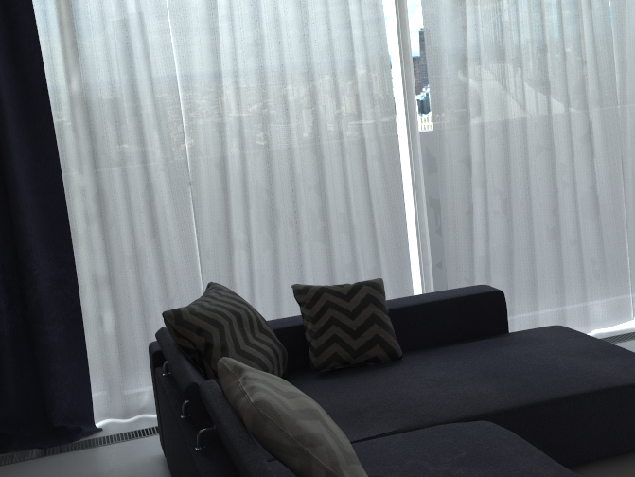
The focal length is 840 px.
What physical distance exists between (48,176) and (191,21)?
1011mm

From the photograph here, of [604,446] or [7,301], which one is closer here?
[604,446]

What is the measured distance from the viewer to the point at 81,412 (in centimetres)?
401

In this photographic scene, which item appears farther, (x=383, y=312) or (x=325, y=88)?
(x=325, y=88)

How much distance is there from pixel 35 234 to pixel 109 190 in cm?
40

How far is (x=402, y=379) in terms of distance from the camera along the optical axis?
10.8ft

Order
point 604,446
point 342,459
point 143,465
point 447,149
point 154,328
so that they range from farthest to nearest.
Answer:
point 447,149 → point 154,328 → point 143,465 → point 604,446 → point 342,459

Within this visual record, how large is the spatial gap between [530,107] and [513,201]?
0.52 meters

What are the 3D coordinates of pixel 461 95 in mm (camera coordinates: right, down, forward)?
(745, -746, 4351)

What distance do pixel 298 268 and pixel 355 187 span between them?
51 cm

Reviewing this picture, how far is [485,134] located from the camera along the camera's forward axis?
4446 mm

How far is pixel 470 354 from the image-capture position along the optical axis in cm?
357

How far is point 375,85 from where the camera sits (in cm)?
430

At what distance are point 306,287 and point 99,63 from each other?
1.46 metres

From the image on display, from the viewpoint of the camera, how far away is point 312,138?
165 inches

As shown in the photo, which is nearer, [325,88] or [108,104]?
[108,104]

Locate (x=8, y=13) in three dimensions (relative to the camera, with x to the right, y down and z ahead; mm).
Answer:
(-1399, -1016, 3676)

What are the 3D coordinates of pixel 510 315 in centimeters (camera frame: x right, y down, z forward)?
(104, 41, 460)

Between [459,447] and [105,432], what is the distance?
1.98 m

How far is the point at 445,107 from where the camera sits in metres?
4.41

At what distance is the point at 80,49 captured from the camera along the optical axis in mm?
3796

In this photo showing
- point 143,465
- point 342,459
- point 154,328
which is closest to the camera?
point 342,459

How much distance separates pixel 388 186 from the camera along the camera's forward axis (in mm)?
4374
